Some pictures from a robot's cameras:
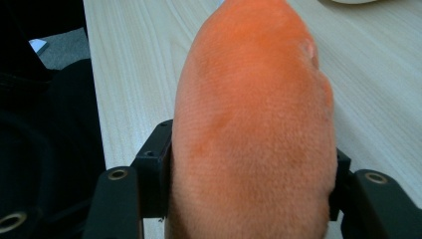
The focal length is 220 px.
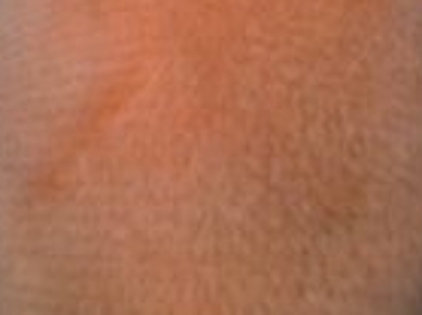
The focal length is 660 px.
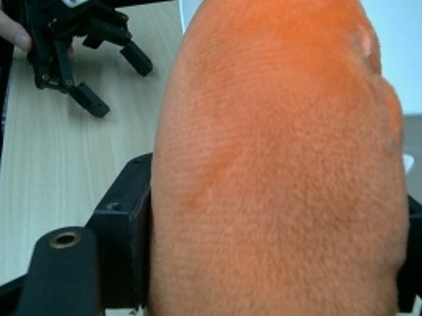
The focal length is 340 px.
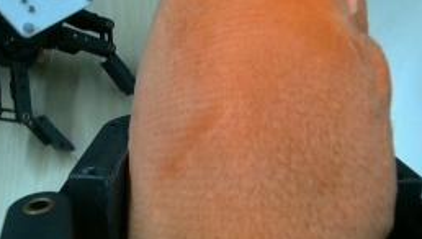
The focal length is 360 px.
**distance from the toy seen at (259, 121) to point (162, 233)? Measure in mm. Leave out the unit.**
28

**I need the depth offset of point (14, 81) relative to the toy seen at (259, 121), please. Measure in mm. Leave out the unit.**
211

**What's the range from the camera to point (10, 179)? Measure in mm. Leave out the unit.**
293

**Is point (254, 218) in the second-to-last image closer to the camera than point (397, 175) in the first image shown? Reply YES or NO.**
YES

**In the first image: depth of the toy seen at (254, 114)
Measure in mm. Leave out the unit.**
63

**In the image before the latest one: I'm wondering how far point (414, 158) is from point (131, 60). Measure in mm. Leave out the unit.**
318

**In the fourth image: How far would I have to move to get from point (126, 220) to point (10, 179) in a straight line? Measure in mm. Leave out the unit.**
266

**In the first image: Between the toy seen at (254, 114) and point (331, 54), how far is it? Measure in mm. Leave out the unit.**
108

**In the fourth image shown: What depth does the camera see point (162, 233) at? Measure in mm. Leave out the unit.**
67

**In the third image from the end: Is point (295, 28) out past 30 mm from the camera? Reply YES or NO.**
YES

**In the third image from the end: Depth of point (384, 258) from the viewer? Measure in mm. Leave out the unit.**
67

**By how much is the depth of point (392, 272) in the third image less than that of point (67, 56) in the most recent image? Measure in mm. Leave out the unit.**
312

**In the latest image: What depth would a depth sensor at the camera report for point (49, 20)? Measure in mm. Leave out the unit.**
236

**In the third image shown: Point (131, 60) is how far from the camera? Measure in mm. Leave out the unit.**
406

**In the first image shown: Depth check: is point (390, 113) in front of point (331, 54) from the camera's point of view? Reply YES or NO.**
YES

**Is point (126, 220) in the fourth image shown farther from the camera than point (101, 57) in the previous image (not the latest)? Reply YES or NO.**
NO

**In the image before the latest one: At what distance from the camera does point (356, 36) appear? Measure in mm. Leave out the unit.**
73

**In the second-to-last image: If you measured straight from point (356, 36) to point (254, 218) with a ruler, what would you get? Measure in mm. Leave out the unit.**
46

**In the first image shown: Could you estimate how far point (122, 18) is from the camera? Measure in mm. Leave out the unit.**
204

